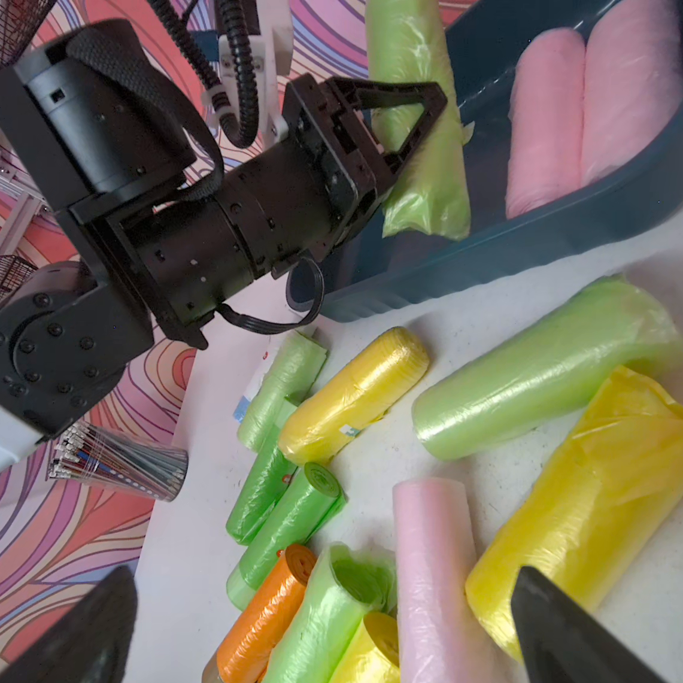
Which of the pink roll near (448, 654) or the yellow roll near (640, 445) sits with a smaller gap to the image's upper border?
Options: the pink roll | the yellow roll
the yellow roll
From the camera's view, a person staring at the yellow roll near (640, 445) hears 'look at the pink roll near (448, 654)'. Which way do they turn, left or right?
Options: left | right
left
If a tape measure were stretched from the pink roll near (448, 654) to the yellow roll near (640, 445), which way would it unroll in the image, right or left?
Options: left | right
right
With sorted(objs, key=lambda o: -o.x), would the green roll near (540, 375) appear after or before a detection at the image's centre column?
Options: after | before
before
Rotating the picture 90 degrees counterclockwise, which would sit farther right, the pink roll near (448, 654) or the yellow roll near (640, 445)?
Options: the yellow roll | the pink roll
the pink roll
